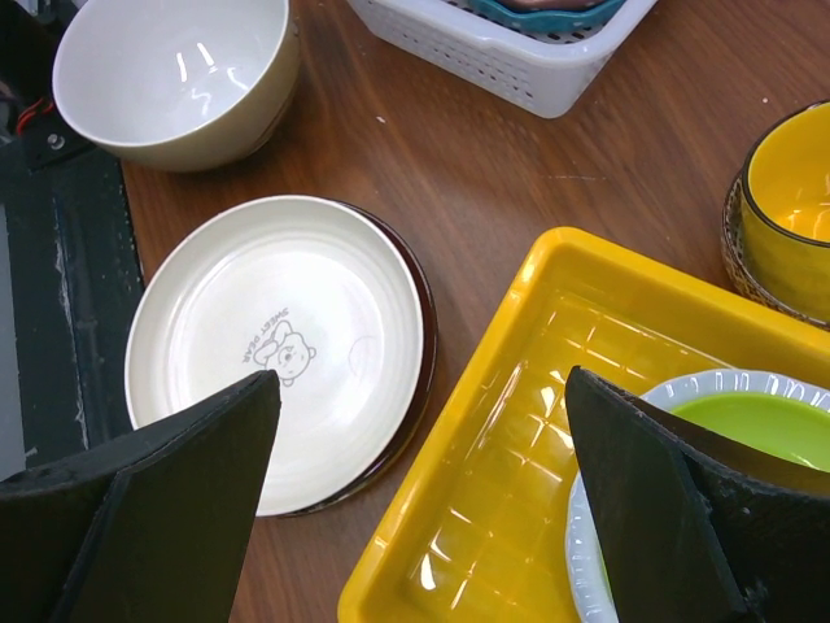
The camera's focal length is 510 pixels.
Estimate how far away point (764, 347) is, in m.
0.266
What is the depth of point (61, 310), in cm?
40.4
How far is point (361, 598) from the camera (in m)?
0.249
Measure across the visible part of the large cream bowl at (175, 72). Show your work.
Actual size ~ 17.2 cm
Opposite edges: (52, 86), (293, 86)
Apparent size = 293 - 52 = 241 px
